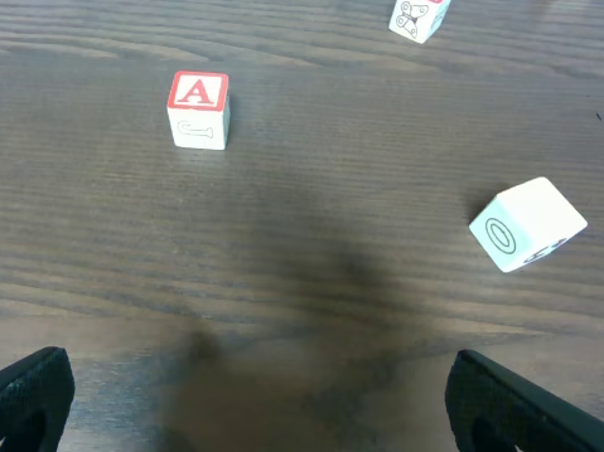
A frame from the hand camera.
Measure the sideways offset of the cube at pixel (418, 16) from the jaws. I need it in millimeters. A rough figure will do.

Right by 112 millimeters.

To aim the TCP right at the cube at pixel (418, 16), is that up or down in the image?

Up.

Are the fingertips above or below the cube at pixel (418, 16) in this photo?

Below.

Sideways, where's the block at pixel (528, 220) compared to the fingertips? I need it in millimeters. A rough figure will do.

Right by 124 millimeters.

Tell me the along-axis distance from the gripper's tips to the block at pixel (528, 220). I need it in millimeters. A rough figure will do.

~95 millimeters.

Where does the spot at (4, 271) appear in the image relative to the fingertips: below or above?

Above.

